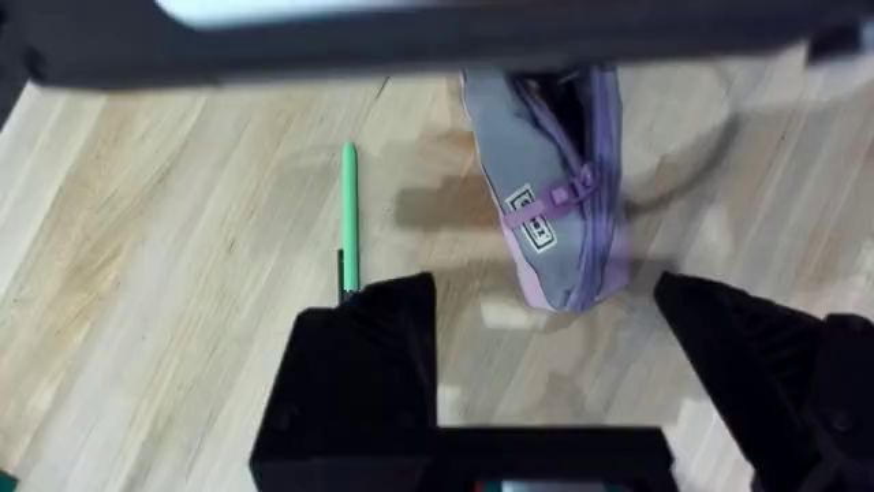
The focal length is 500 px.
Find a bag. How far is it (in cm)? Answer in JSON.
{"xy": [544, 115], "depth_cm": 27.3}
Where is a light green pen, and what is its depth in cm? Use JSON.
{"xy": [350, 159], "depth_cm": 37.7}
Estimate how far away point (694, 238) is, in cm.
33.2
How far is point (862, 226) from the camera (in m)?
0.32
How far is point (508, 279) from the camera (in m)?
0.35
